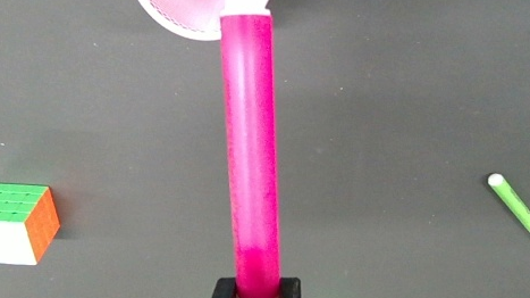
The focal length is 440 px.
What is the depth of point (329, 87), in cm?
41.2
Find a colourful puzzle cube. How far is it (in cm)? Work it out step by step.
Location: (13, 222)
Edges: (7, 263), (12, 185)
Span in the image = √((12 - 7)² + (263 - 185)²) = 78 px
Actual span ≈ 8.1 cm
Depth = focal length × actual span / span in the image = 440 × 8.1 / 78 = 45.7 cm
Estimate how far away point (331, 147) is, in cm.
44.9
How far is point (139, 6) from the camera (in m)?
0.370
